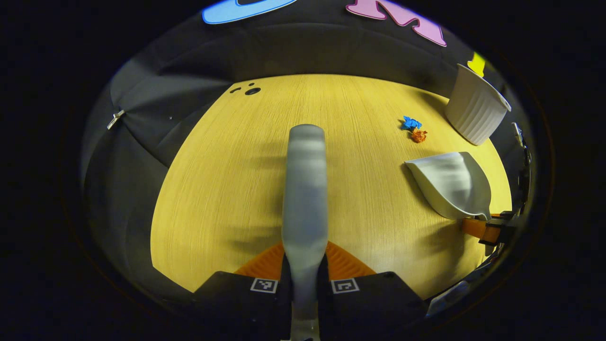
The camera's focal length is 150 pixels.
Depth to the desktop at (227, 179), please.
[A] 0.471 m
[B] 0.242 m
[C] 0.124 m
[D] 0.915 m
B
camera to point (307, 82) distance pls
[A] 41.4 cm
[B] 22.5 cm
A
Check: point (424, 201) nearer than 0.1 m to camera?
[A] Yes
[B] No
B
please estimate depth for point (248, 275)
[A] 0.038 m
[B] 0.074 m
B
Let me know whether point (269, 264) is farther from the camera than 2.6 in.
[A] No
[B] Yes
B
